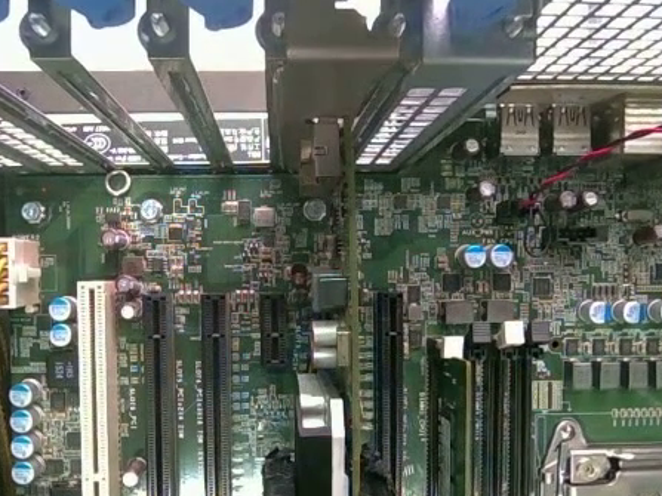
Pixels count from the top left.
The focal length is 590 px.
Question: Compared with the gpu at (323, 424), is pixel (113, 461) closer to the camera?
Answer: No

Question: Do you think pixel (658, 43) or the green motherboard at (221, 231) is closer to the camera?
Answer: That would be pixel (658, 43).

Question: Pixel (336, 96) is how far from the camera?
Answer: Roughly 12.5 centimeters.

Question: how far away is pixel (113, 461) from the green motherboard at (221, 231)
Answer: My estimate is 8.9 centimeters.

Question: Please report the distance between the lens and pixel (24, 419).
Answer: That's 19.0 centimeters.

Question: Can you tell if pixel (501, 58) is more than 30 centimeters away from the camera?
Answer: No

